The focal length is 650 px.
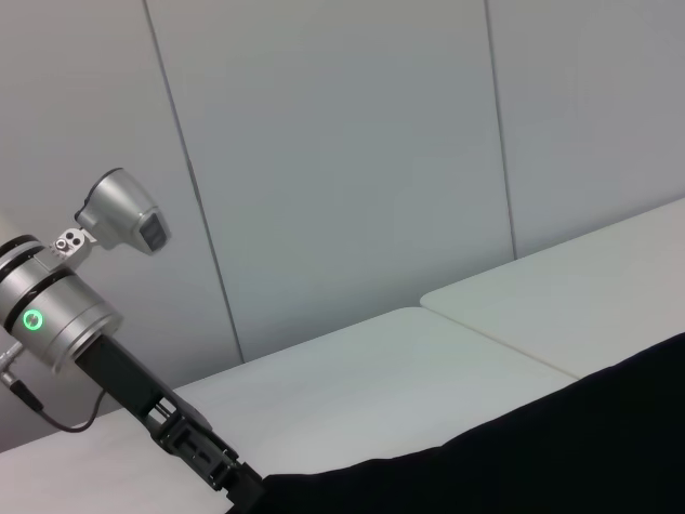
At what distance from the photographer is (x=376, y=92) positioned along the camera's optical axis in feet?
2.583

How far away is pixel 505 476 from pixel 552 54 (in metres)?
0.600

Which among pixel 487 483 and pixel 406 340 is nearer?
pixel 487 483

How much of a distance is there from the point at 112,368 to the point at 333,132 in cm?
43.6

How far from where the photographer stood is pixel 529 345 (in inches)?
24.90

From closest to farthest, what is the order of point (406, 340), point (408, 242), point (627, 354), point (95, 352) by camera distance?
point (95, 352) → point (627, 354) → point (406, 340) → point (408, 242)

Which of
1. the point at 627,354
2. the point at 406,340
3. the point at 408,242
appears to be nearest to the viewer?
the point at 627,354

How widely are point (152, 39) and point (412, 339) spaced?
419 millimetres

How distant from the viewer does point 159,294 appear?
0.761 metres

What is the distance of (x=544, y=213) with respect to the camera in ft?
2.989

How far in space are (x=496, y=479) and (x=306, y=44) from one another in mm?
513

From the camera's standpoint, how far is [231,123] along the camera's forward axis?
0.742m

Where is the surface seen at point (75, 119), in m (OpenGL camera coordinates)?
(-0.277, 0.142, -0.690)

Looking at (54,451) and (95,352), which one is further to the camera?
(54,451)

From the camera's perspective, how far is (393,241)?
33.13 inches

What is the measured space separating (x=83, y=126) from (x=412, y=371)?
0.423 m

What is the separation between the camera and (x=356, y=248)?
827mm

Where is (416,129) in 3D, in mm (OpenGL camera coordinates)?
(91, 159, -816)

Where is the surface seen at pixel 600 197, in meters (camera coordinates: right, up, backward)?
(0.367, 0.085, -0.937)

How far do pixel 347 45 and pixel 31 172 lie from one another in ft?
1.215

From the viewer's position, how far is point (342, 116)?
30.76 inches

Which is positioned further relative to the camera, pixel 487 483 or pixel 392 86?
pixel 392 86

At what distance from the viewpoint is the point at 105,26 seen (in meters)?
0.677
